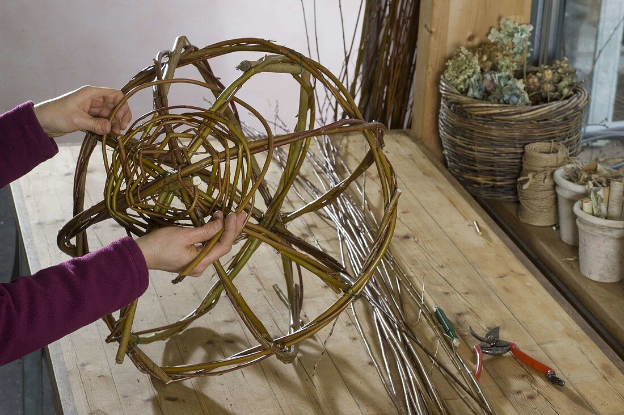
(1) which is deeper the green-handled tool or the wicker basket
[A] the green-handled tool
[B] the wicker basket
Solution: B
(2) What's the end-to-end length of the jute string roll (m)? Round it.
Solution: 0.2m.
(3) Please tell me the depth of the jute string roll as seen from the camera.
[A] 2.5m
[B] 1.5m
[C] 0.5m
[D] 0.9m
Solution: A
